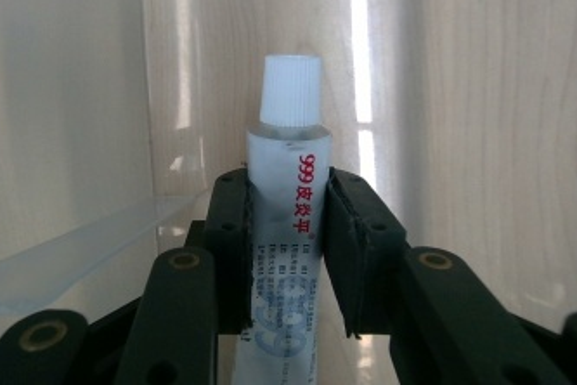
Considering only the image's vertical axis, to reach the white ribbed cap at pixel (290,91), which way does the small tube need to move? up
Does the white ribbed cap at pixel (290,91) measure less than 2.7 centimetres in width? Yes.
